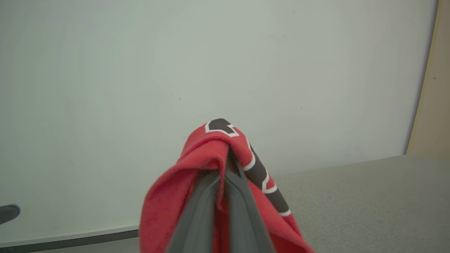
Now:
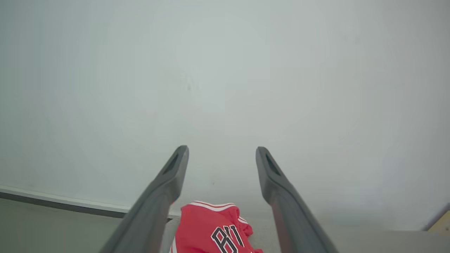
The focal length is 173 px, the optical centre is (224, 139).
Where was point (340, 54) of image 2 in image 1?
[256, 47]
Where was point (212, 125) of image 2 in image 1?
[186, 118]
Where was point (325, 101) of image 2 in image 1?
[258, 79]
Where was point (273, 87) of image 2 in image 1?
[221, 78]
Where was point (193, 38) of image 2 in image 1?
[155, 57]
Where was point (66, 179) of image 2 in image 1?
[64, 209]
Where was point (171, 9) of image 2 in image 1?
[134, 41]
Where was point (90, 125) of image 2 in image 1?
[82, 147]
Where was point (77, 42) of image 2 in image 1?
[61, 79]
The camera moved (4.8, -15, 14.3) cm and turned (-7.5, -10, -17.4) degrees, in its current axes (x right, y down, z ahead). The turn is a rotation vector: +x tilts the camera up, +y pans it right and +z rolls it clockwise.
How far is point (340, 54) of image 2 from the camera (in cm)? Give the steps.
Same point in image 1: (256, 47)
Lens distortion: small
With the camera's turn undone = (256, 47) rotated by (7.5, 10, 17.4) degrees = (327, 30)
Disparity in y = 30 - 54 = -24 px
Pixels from centre = 30 - 139 = -109 px
Depth = (focal length * move down - pixels from centre * move ahead) / disparity = (173 * (-15) - (-109) * 14.3) / (-24) = (-2595 - (-1558.7)) / (-24) = -1036.3 / (-24) = 43.2 cm
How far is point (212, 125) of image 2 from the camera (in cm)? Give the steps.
Same point in image 1: (186, 118)
Lens distortion: small
With the camera's turn undone = (186, 118) rotated by (7.5, 10, 17.4) degrees = (227, 89)
Disparity in y = 89 - 125 = -36 px
Pixels from centre = 89 - 139 = -50 px
Depth = (focal length * move down - pixels from centre * move ahead) / disparity = (173 * (-15) - (-50) * 14.3) / (-36) = (-2595 - (-715)) / (-36) = -1880 / (-36) = 52.2 cm
